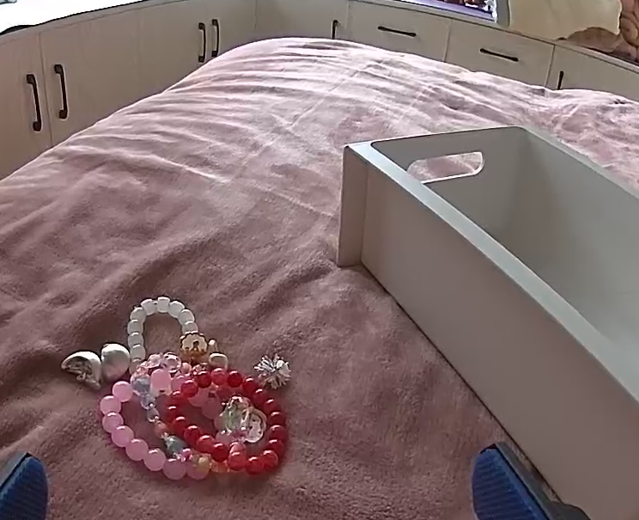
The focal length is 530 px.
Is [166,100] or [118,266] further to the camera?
[166,100]

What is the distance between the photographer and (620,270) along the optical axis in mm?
353

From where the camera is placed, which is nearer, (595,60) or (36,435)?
(36,435)

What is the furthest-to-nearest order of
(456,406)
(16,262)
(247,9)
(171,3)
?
(247,9) > (171,3) > (16,262) > (456,406)

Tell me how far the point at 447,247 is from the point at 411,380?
0.266 feet

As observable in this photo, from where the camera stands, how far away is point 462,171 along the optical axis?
0.54 metres

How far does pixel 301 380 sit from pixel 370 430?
0.174ft

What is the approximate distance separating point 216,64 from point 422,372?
0.70m

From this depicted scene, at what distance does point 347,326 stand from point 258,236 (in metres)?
0.11

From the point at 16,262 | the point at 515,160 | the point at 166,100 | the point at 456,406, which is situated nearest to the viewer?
the point at 456,406

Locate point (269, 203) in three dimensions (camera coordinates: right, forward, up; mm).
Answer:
(-43, 454, 49)

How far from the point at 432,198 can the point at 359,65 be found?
0.58 metres

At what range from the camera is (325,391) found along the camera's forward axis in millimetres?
298

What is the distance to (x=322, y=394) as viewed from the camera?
0.30 metres

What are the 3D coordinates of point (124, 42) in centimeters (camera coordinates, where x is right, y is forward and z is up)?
(-47.8, 119.9, 56.3)

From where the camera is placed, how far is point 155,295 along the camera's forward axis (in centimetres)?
35.0

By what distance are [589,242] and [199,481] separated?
329mm

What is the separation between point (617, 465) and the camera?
0.657ft

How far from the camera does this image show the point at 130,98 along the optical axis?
4.266 feet

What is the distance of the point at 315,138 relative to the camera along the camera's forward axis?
57.8 centimetres

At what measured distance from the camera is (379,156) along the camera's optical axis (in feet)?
1.12

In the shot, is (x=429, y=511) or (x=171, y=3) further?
(x=171, y=3)

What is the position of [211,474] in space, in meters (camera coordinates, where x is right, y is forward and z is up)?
(-0.054, 0.250, -0.109)
